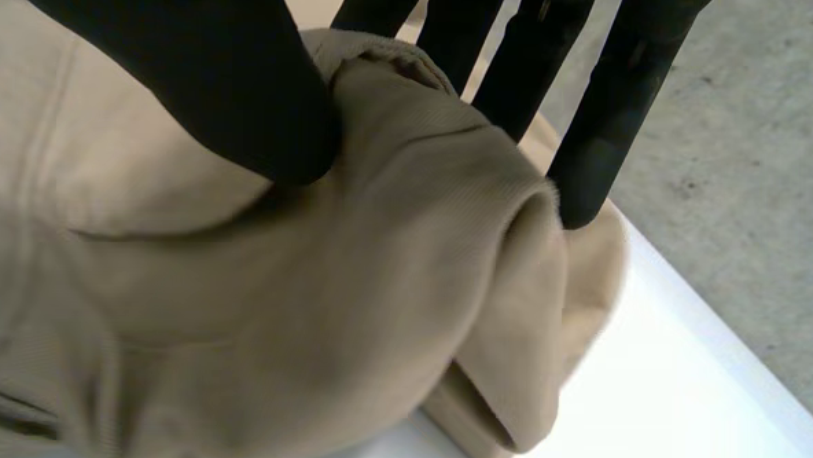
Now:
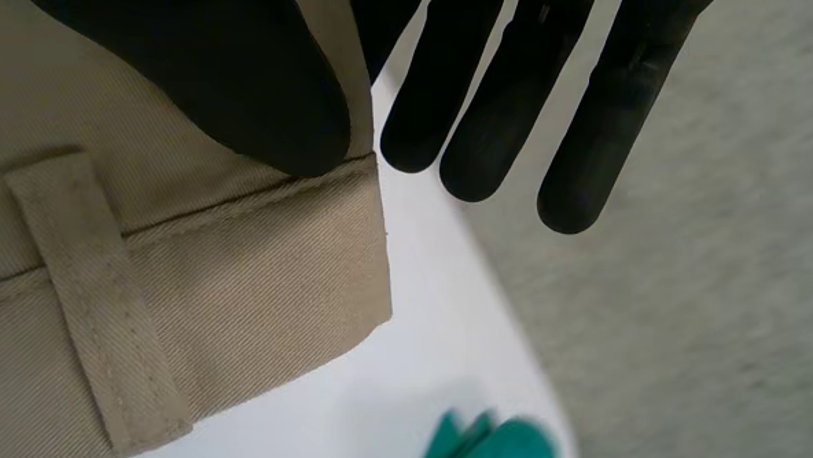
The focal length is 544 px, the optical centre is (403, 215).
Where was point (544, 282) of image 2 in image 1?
out of view
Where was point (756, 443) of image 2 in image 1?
out of view
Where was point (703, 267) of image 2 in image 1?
out of view
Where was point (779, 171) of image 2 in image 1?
out of view
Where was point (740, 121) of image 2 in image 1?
out of view
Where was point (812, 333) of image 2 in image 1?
out of view
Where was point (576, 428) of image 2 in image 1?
out of view
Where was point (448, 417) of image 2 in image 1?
out of view
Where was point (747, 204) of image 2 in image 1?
out of view
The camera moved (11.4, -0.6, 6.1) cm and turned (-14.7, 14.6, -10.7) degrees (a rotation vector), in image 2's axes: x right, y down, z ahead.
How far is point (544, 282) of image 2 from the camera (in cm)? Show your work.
Match in image 1: out of view, so can't triangulate
Depth ≈ 62.3 cm
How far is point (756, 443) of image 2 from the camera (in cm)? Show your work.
Match in image 1: out of view, so can't triangulate
Depth ≈ 58.9 cm
